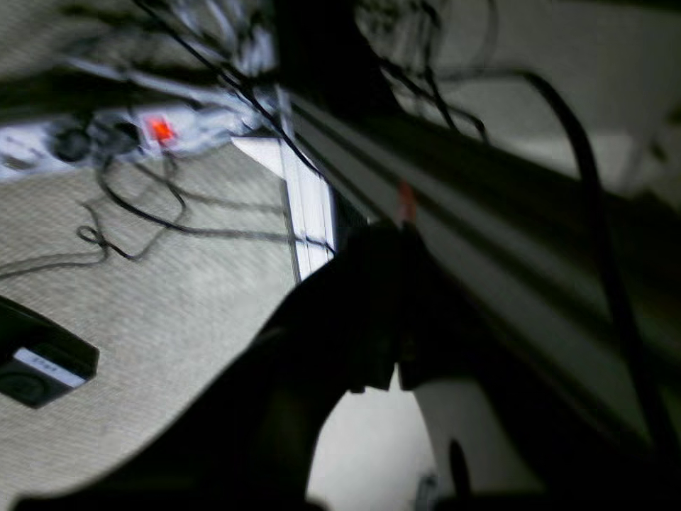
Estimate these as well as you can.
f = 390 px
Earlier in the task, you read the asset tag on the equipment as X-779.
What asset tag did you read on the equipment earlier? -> The asset tag I read was X-779.
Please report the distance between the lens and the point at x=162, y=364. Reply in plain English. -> Close to 60.3 centimeters.
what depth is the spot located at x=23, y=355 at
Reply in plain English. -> Somewhere near 49.6 centimeters.
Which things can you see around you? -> Power strip, cables, a black object with a pale label, gripper
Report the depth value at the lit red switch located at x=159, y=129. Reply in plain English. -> Maybe 42.6 centimeters.
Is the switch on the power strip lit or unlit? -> Lit
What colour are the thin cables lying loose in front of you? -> The thin cables are black.
